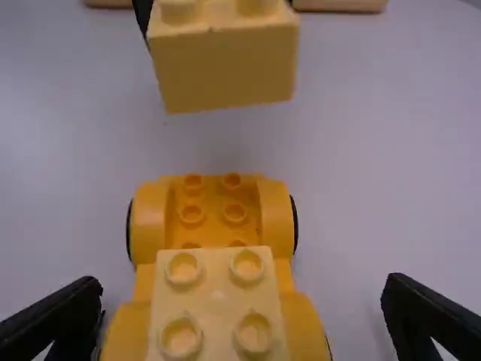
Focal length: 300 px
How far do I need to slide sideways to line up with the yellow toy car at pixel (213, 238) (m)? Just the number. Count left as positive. +0.011
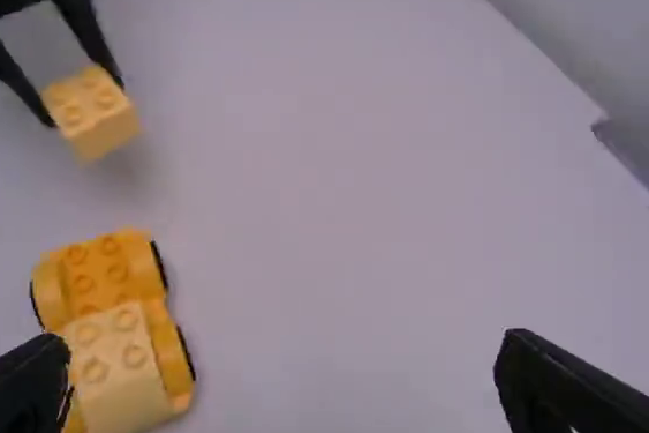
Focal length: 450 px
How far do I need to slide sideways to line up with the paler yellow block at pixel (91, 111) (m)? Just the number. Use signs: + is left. +0.087
